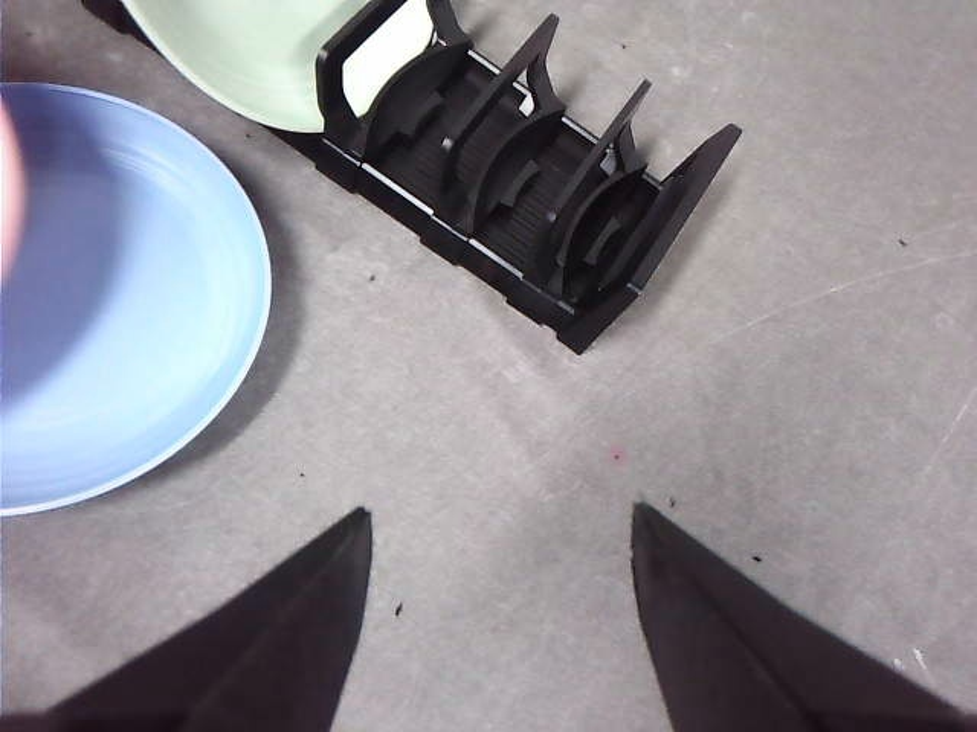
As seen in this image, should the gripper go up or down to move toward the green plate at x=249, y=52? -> up
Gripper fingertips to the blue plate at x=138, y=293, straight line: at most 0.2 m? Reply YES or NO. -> NO
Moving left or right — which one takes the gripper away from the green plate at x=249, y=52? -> right
